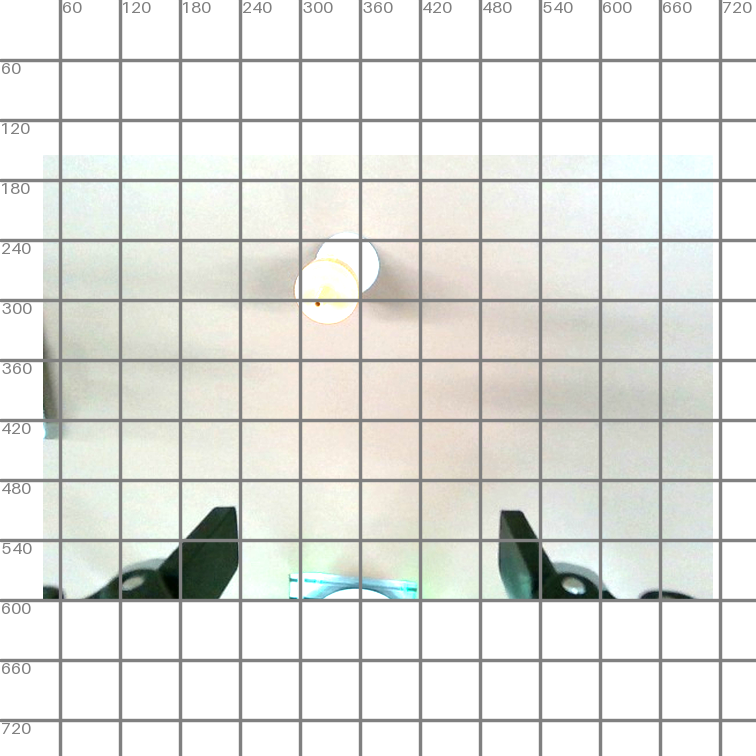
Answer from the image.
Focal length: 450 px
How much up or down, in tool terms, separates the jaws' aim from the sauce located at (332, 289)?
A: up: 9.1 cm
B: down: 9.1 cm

A

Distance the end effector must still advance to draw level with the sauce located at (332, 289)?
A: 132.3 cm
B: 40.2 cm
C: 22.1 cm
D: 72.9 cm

C

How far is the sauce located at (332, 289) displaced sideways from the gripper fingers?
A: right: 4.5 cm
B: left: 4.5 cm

B

